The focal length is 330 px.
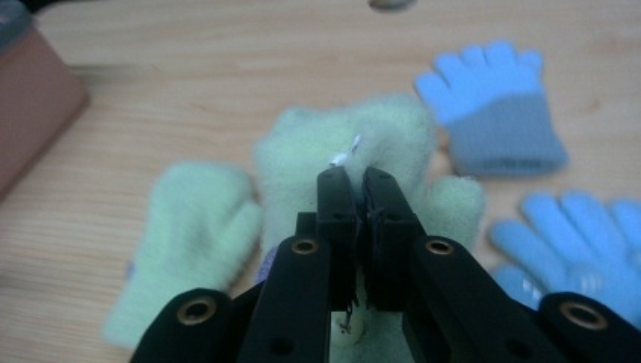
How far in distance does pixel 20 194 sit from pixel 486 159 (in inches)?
13.48

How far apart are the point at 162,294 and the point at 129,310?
19 millimetres

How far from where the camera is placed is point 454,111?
21.8cm

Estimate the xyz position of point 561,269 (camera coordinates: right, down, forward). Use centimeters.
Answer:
(10.9, 4.0, 14.8)

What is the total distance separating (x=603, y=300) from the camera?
0.450 ft

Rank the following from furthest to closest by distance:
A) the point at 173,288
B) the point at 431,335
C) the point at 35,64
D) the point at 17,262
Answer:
the point at 35,64 → the point at 17,262 → the point at 173,288 → the point at 431,335

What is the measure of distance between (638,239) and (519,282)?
0.058 meters

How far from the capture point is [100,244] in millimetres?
216

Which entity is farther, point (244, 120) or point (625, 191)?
point (244, 120)

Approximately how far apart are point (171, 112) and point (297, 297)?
0.281m

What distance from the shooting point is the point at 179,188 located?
0.197 meters

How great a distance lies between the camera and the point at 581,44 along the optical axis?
24.9cm

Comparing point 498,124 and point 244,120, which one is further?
point 244,120

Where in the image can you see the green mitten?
[356,139]

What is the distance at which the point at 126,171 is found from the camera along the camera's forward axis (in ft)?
0.837

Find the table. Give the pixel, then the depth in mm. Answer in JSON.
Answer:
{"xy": [188, 91], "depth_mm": 307}

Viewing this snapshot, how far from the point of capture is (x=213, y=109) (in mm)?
283

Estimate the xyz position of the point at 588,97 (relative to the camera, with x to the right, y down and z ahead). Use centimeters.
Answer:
(17.9, -5.6, 21.7)

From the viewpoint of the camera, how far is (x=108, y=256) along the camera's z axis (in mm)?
209
